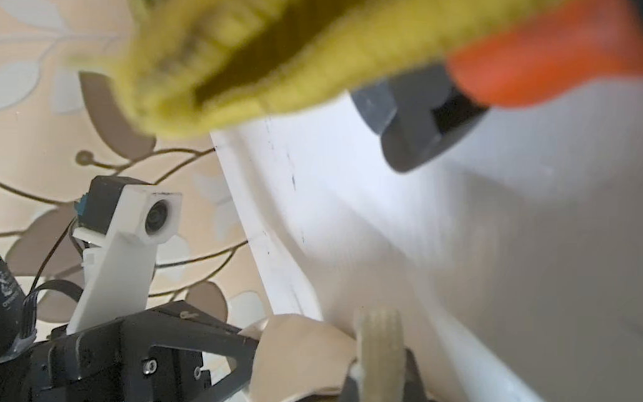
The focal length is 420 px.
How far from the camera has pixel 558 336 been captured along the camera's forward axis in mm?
65

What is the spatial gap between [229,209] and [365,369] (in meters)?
0.535

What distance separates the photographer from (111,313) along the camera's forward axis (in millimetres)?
290

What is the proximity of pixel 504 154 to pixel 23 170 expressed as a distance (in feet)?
1.817

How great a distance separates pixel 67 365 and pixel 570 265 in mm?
265

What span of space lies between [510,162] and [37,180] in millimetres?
556

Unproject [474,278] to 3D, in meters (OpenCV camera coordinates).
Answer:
(0.030, 0.013, 0.080)

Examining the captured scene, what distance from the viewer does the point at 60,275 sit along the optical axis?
21.65 inches

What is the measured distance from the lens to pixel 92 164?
1.692 feet

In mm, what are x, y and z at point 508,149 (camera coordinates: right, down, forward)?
(27, -7, 58)

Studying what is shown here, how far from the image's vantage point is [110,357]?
262 mm

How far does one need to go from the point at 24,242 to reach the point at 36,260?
2.4 cm

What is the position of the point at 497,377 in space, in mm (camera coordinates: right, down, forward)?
(37, 34, 88)

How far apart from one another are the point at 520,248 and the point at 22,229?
1.892 feet

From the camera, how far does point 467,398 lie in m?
0.107

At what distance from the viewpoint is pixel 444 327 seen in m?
0.102

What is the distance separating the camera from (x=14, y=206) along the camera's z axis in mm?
502

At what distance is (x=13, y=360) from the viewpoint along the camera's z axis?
293 mm
